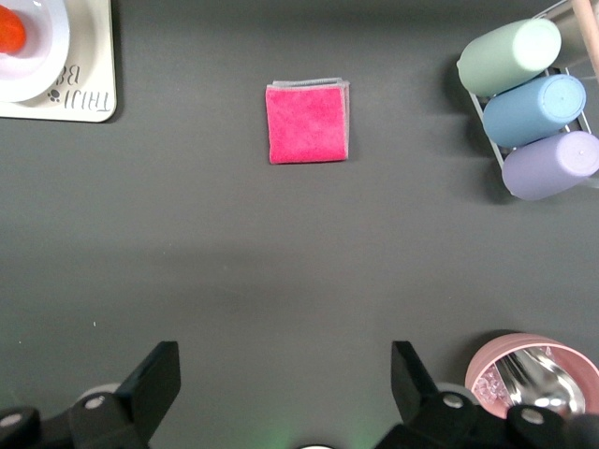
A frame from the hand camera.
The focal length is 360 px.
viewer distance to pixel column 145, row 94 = 57.2 cm
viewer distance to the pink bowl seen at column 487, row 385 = 60.1 cm
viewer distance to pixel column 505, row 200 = 56.5 cm
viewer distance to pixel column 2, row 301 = 67.1 cm
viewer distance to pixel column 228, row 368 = 66.3 cm
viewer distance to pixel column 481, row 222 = 57.4 cm
